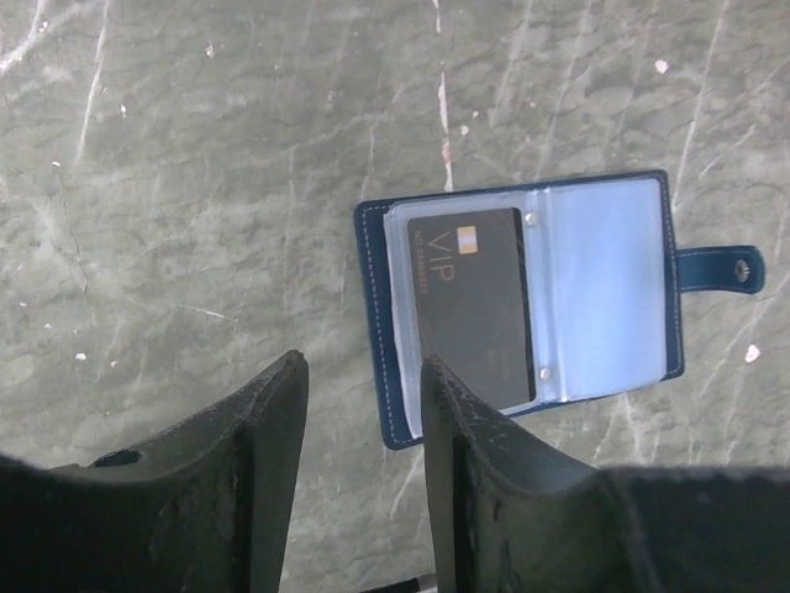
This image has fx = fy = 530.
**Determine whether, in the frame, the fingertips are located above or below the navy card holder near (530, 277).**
below

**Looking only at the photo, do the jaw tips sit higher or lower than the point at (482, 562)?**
higher

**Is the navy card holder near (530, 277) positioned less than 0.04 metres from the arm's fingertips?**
no

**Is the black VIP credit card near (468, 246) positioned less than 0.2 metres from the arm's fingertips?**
yes

